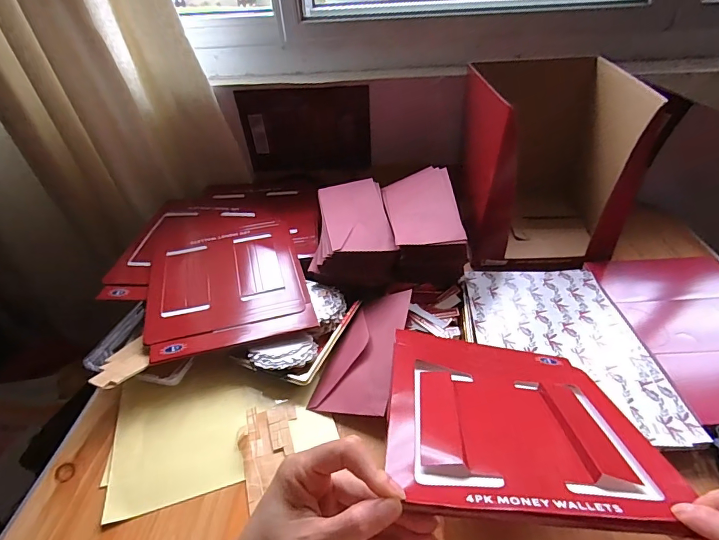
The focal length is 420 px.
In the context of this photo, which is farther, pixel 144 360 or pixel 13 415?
pixel 13 415

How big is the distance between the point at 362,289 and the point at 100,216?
1.798 feet

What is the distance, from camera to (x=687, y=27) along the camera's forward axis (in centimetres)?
69.2

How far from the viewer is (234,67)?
79.3cm

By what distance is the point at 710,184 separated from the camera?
4.638 ft

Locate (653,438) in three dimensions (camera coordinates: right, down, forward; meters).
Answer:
(0.275, 0.158, 0.393)

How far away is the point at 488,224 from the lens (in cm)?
59.9

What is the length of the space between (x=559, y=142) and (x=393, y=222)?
38.2 cm

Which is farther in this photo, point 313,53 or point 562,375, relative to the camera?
point 313,53

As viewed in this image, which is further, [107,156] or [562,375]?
[107,156]

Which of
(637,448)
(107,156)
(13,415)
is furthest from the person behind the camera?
(13,415)

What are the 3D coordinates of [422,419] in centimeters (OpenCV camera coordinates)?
(5.0, 11.8, 33.2)

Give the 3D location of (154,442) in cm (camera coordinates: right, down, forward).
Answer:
(-21.4, 17.9, 43.7)

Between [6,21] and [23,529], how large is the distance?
662mm

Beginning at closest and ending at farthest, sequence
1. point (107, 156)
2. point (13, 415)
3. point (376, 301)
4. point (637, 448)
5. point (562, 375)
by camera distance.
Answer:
point (637, 448) < point (562, 375) < point (376, 301) < point (107, 156) < point (13, 415)

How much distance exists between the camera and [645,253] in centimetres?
67.3

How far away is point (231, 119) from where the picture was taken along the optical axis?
0.742 metres

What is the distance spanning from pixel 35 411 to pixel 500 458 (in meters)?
1.152

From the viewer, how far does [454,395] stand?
1.205 feet

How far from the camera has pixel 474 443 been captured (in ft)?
1.010

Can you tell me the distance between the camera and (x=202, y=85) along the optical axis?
687 millimetres

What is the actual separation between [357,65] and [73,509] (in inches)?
29.43

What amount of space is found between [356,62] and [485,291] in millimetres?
481
